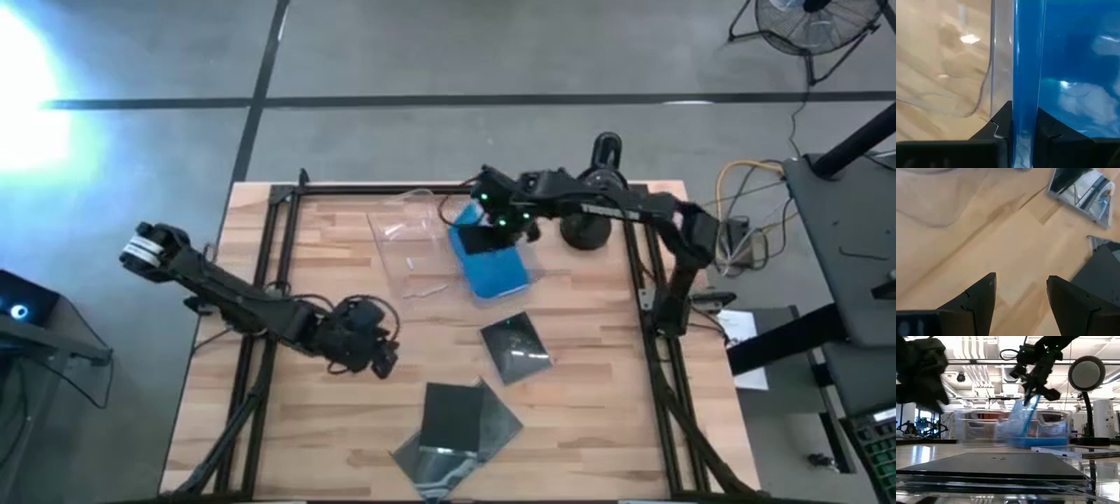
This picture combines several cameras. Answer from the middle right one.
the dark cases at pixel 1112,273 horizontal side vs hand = Right
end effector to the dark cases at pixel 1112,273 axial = 146 mm
